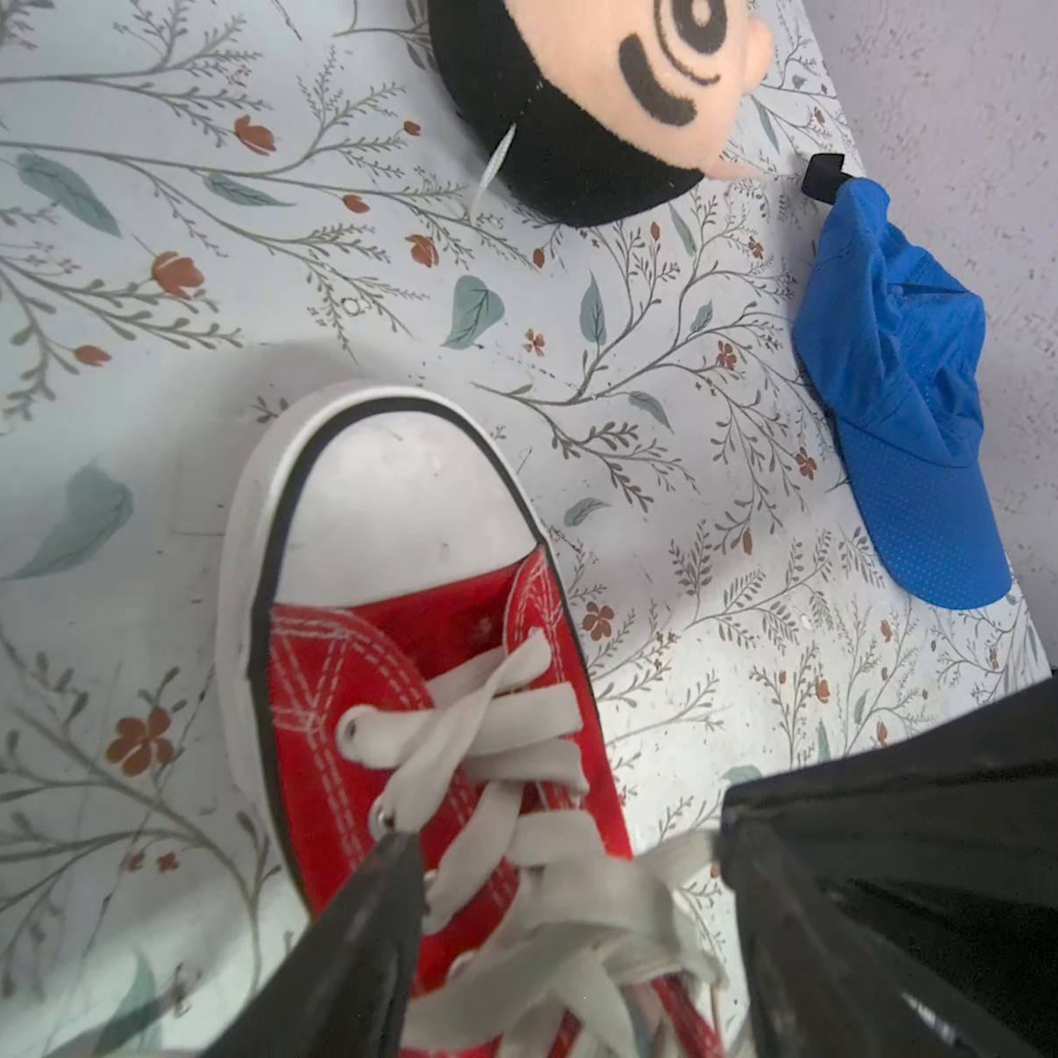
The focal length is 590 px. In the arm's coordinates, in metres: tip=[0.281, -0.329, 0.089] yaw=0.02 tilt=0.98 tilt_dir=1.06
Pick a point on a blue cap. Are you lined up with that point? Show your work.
Blue cap: at (905, 393)
Spot straight below the gripper: (503, 836)
Error right in the picture ≈ 0.264 m
Error up in the picture ≈ 0.197 m
Picture right, in the arm's axes = (cos(yaw), sin(yaw)) = (cos(0.02), sin(0.02)) = (1.000, 0.020)
Picture up, in the arm's axes = (-sin(yaw), cos(yaw)) = (-0.020, 1.000)
Move = error right · picture right + error up · picture up = 0.264 · (1.000, 0.020) + 0.197 · (-0.020, 1.000) = (0.260, 0.202) m
New position = tip + move = (0.281, -0.329) + (0.260, 0.202) = (0.541, -0.127) m
Distance to move = √(0.260² + 0.202²) = 0.329 m
Lined up (within 0.02 m)? 0.329 ≥ 0.02, so no
